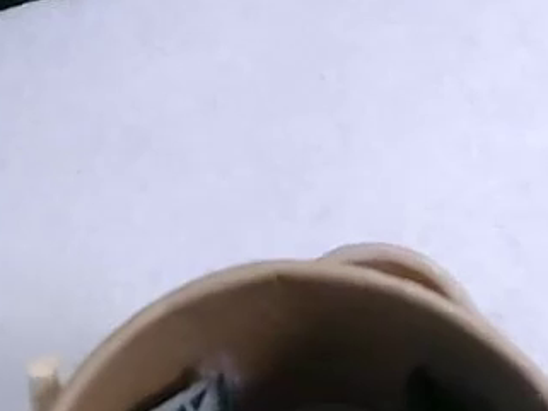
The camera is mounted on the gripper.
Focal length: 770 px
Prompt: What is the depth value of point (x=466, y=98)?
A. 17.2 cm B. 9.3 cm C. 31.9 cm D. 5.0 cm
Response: C. 31.9 cm

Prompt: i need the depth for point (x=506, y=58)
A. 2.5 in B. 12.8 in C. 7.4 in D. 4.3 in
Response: B. 12.8 in

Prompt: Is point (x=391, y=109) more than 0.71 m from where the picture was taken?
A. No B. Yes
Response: A. No

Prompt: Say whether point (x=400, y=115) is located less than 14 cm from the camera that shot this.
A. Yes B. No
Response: B. No

